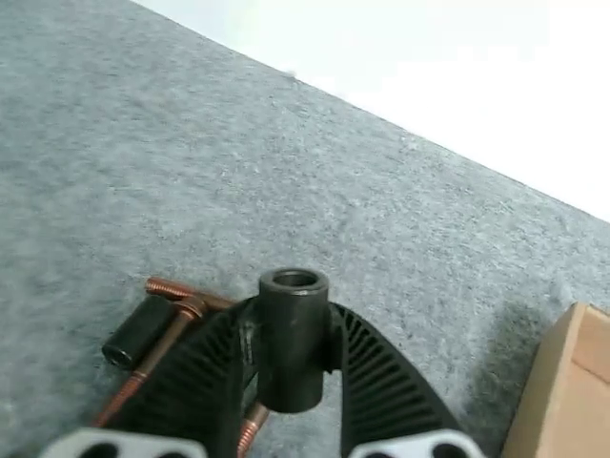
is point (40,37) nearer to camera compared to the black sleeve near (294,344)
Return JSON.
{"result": false}

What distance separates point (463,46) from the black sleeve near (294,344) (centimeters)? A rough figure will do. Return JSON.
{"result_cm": 39}

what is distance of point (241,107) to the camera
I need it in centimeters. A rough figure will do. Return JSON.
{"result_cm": 41}

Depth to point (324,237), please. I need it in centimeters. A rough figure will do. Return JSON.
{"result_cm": 31}

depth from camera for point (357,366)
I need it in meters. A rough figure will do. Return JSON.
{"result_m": 0.10}

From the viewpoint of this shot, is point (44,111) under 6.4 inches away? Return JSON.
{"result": false}

